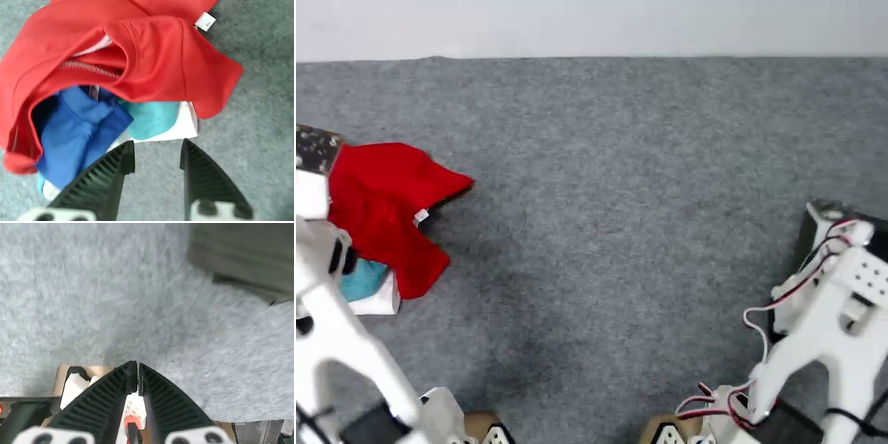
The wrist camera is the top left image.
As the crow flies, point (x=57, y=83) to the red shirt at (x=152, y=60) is 7.2 centimeters.
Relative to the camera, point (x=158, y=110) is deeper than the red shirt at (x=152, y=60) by 4.5 centimeters.
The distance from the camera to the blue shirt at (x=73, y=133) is 16.2 centimeters.
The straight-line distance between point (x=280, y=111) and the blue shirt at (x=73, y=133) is 20.5 centimeters.
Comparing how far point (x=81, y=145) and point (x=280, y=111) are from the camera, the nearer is point (x=81, y=145).
